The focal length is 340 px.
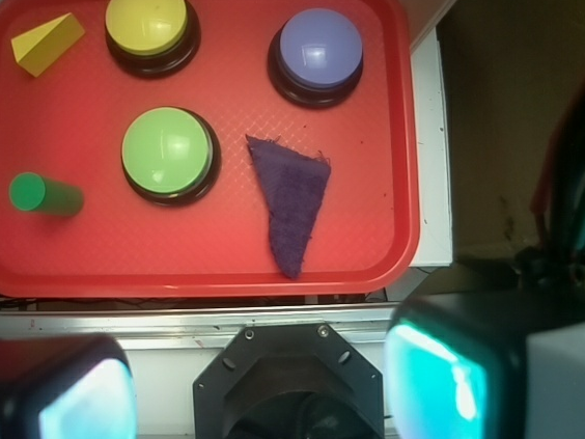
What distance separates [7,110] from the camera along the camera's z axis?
28.7 cm

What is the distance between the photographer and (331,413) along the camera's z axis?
8.29 inches

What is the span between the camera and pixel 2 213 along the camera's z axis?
27.8cm

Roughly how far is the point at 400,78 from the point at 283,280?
0.704 ft

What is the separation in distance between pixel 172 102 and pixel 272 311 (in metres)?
0.208

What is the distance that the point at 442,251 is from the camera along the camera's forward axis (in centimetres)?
32.2

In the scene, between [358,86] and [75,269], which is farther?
[358,86]

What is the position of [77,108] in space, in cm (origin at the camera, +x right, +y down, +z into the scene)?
(-19.7, -10.3, 29.5)

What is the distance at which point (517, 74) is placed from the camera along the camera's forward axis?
32.7 centimetres

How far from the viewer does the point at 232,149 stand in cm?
30.9

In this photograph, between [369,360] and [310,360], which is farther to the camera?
[369,360]

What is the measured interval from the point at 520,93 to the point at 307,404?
1.093 feet

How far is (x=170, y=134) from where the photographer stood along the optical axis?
0.268 meters

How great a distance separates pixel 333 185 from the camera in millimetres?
316

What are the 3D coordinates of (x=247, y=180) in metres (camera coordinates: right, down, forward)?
(-0.040, -0.036, 0.307)

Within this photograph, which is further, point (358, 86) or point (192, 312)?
point (358, 86)

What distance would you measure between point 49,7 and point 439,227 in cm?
43.3

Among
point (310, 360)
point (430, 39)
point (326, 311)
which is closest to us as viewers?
point (310, 360)

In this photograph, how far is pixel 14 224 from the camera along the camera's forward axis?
278mm

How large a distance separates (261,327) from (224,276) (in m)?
0.057

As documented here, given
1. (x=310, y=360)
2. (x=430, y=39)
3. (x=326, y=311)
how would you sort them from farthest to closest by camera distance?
(x=430, y=39) > (x=326, y=311) > (x=310, y=360)

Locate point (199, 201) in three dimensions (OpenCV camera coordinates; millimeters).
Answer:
(-82, -16, 300)
